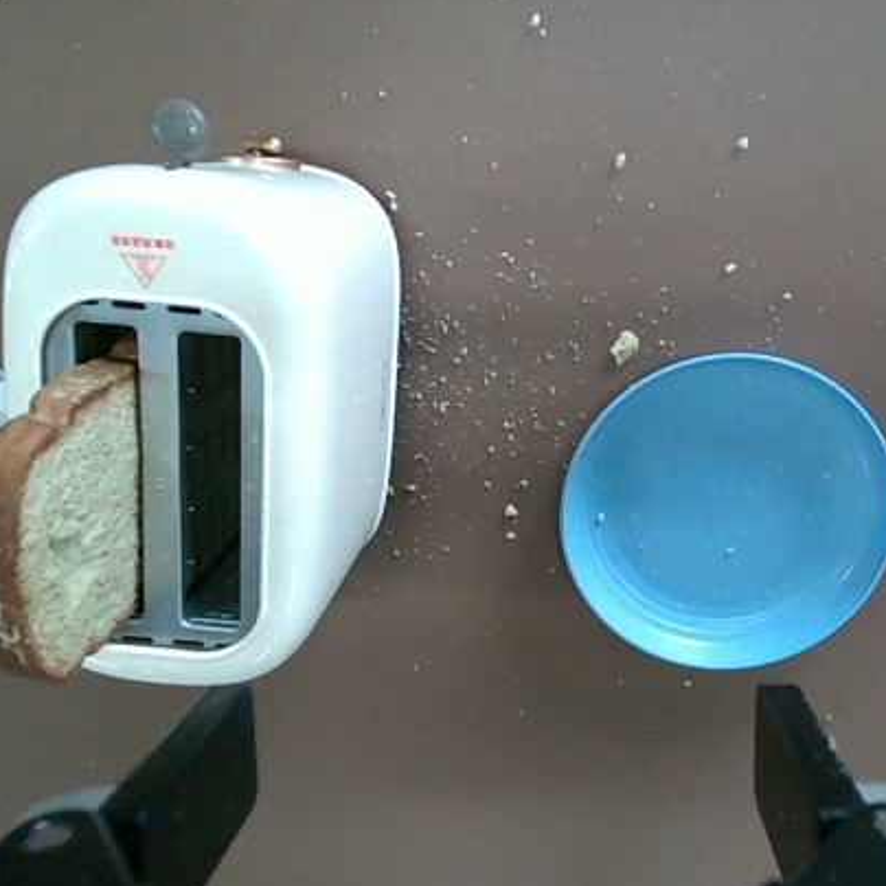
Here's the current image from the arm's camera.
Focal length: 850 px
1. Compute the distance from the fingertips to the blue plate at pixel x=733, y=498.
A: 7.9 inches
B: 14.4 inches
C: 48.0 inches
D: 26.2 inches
B: 14.4 inches
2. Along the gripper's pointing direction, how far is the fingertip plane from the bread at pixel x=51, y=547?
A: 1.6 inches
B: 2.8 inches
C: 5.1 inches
C: 5.1 inches
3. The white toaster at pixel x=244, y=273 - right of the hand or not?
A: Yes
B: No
B: No
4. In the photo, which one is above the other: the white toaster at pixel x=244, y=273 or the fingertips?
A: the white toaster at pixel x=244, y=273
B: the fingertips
A: the white toaster at pixel x=244, y=273
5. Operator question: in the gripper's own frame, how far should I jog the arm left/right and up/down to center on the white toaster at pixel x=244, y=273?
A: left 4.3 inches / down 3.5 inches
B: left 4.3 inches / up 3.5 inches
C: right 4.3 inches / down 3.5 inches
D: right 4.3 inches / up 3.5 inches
B: left 4.3 inches / up 3.5 inches
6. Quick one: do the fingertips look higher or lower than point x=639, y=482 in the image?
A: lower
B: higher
A: lower
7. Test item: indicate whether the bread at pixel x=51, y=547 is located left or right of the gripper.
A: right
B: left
B: left
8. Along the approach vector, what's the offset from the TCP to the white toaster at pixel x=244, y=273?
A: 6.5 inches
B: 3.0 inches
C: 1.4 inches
A: 6.5 inches
